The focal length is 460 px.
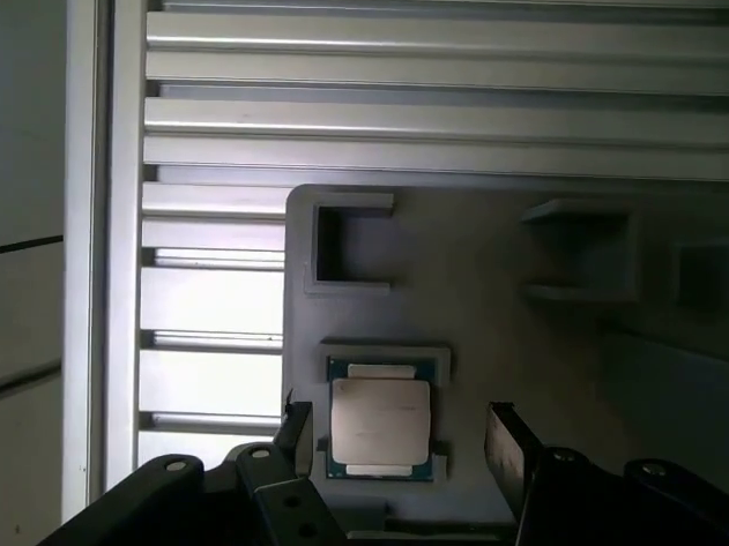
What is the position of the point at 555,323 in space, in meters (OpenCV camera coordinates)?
(0.087, 0.023, 0.207)

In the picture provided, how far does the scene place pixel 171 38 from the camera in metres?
0.213

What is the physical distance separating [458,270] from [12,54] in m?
1.306

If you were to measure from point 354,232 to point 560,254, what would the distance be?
0.094 meters

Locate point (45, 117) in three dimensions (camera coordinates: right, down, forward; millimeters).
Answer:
(-741, -363, 1054)

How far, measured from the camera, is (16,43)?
105.2 centimetres

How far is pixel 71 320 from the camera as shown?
0.705 ft

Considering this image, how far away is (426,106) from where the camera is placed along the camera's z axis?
21.3 centimetres

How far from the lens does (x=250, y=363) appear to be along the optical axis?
0.217 m

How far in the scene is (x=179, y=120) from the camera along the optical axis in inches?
8.44

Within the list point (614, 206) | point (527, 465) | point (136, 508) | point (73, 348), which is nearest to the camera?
point (136, 508)

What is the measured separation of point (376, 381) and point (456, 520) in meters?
0.081

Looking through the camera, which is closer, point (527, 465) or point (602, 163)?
point (527, 465)

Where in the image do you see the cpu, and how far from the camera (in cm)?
(378, 423), 19.4 cm

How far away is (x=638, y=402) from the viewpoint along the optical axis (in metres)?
0.173

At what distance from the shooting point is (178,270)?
21.6 centimetres

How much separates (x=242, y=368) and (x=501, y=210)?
0.142 meters

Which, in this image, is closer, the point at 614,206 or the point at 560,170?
the point at 614,206
